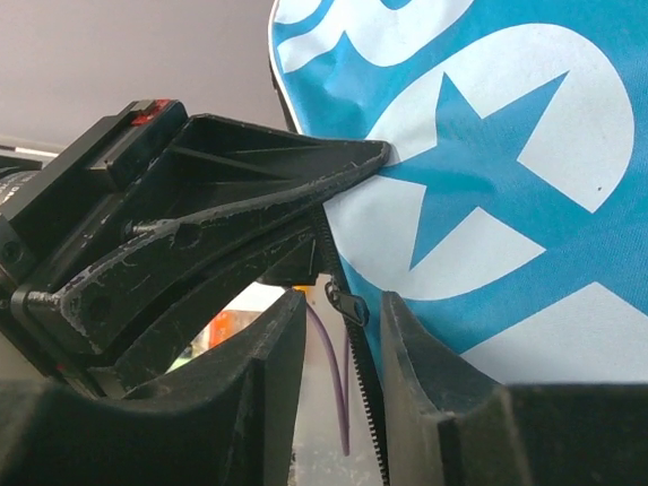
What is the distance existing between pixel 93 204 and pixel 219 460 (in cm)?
12.4

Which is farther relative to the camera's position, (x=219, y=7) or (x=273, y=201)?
(x=219, y=7)

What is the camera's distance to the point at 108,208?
0.157 metres

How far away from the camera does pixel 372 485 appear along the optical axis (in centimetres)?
46.7

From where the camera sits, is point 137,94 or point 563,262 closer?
point 563,262

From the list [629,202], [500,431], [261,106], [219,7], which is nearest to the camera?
[500,431]

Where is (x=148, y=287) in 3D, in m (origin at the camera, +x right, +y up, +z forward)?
(-0.052, -0.013, 0.151)

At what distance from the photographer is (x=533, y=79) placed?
14.6 cm

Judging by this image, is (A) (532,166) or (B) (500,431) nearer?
(B) (500,431)

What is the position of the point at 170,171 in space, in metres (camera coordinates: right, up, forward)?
(-0.055, 0.026, 0.179)

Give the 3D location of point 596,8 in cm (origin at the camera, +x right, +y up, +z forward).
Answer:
(7.9, 6.8, 13.6)

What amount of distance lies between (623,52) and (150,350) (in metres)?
0.163

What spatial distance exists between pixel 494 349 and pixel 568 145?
6.0 cm

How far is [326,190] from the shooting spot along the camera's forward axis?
17.4cm

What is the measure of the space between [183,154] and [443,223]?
97 mm

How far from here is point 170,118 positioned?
18.7 centimetres

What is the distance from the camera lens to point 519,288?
127 millimetres

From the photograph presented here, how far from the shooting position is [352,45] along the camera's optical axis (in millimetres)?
216

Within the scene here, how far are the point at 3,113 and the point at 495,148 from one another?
747 millimetres

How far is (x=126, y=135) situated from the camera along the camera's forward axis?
0.176m

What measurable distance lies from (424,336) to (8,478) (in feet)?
0.264

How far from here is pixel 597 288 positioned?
0.111m

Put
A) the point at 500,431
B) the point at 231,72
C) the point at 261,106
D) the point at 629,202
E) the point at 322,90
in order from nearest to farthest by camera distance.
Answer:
1. the point at 500,431
2. the point at 629,202
3. the point at 322,90
4. the point at 231,72
5. the point at 261,106
